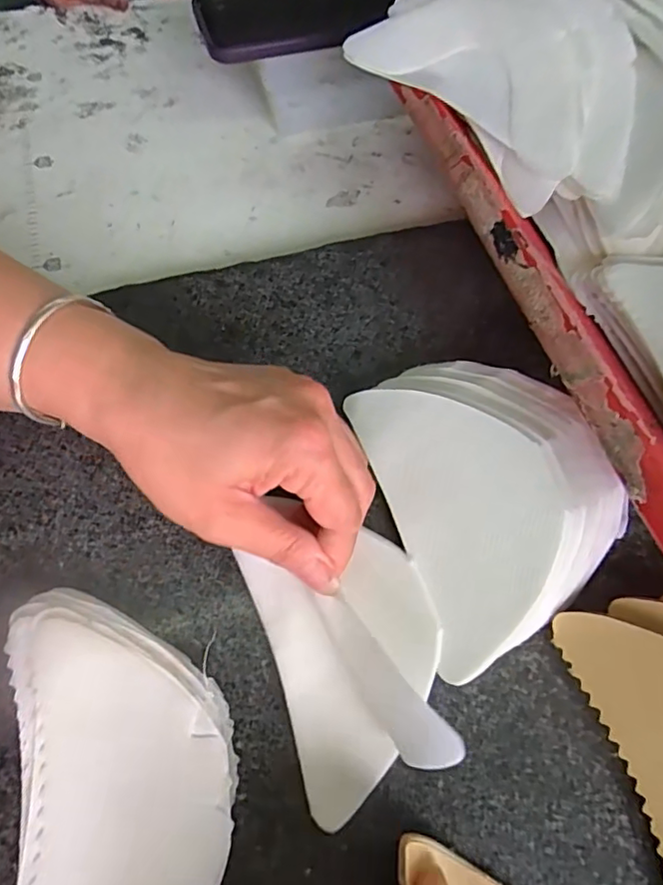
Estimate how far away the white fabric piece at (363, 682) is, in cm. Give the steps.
Endpoints: (248, 553), (331, 833)
Physical span ≈ 12.6 cm
Apparent span = √((331 − 248)² + (833 − 553)²) = 292 px
Focal length ≈ 560 px
Depth = focal length × physical span ÷ apparent span = 560 × 12.6 ÷ 292 = 24.2 cm
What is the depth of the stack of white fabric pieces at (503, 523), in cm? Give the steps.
Endpoints: (424, 365), (523, 642)
Physical span ≈ 14.5 cm
Apparent span = √((523 − 424)² + (642 − 365)²) = 294 px
Depth = focal length × physical span ÷ apparent span = 560 × 14.5 ÷ 294 = 27.6 cm
